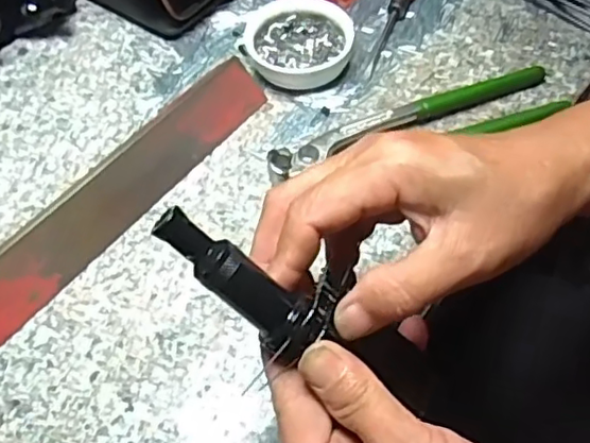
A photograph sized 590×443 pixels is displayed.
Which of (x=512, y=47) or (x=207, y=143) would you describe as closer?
(x=207, y=143)

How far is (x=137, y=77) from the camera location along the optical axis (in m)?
0.474

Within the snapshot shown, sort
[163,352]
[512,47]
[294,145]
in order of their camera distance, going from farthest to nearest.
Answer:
[512,47] > [294,145] > [163,352]

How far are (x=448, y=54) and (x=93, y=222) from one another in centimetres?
26.8

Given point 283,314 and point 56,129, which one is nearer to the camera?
point 283,314

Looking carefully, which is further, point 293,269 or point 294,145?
point 294,145

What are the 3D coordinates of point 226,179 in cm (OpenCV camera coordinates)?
(-4.1, -2.6, 41.6)

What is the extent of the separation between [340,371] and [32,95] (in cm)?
32.9

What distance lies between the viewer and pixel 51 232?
0.377 metres

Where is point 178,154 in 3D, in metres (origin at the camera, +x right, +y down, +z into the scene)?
(-0.071, -0.042, 0.420)

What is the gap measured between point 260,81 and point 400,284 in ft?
0.823

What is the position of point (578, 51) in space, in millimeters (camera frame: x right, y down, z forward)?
(206, -123, 465)

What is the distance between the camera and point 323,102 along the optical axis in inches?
17.63

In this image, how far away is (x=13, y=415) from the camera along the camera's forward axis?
1.113ft

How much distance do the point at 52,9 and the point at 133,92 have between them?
8.2cm

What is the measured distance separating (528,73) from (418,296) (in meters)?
0.263

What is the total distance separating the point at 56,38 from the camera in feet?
1.650

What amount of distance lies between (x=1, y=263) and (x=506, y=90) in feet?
1.074

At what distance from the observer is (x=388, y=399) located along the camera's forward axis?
0.242 m

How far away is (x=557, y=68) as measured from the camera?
456mm

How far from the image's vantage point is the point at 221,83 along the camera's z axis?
1.416 feet

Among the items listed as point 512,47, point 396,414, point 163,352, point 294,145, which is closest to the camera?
point 396,414

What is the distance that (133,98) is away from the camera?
461 millimetres
